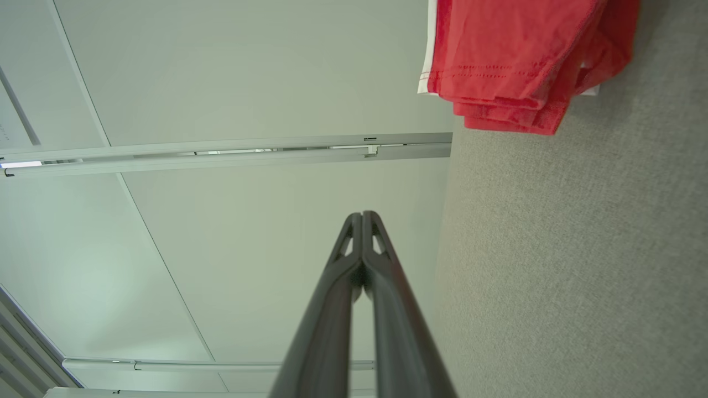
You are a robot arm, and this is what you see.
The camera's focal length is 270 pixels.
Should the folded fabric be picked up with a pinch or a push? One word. Pinch
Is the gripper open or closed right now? Closed, tips together
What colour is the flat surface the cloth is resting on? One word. Grey
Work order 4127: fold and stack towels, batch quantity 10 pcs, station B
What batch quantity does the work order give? 10 pcs
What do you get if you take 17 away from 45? 45 minus 17 is 28.
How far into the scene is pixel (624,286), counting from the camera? Pixel (624,286) lies at roughly 13.2 cm from the camera.
